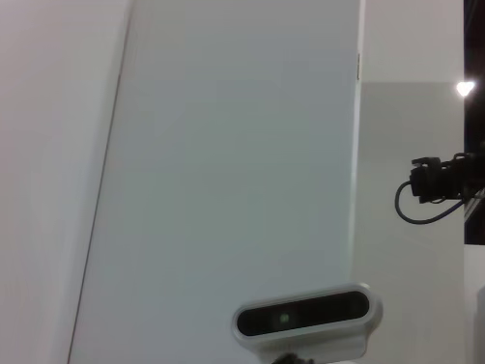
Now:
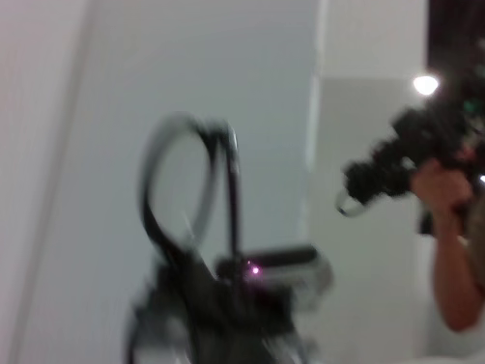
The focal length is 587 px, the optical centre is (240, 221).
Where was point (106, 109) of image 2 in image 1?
[152, 122]
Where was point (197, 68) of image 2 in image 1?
[241, 78]
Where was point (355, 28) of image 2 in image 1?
[392, 34]
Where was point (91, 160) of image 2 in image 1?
[138, 173]
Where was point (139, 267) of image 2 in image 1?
[188, 279]
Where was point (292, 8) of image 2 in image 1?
[335, 15]
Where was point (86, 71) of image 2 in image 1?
[132, 86]
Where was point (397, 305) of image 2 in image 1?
[445, 315]
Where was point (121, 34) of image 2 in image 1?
[165, 48]
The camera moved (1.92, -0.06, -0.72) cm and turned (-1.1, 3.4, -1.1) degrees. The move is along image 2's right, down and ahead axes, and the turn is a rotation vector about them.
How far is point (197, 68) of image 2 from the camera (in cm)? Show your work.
Match in image 1: (241, 78)
Lens distortion: small
Corrected for the turn = (241, 78) rotated by (1.1, -3.4, 1.1) degrees = (209, 65)
Shift in x = 209 - 197 = 12 px
Pixels from centre = 209 - 240 = -31 px
Depth = (focal length · move right - pixels from centre · move ahead) / shift = (587 · 1.92 - (-31) · (-0.72)) / 12 = (1127.04 - 22.32) / 12 = 1104.72 / 12 = 92.1 cm
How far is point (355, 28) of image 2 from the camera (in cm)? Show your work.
Match in image 1: (392, 34)
Lens distortion: small
Corrected for the turn = (392, 34) rotated by (1.1, -3.4, 1.1) degrees = (360, 27)
Shift in x = 360 - 355 = 5 px, too small to triangulate
Estimated depth ≈ 218.6 cm
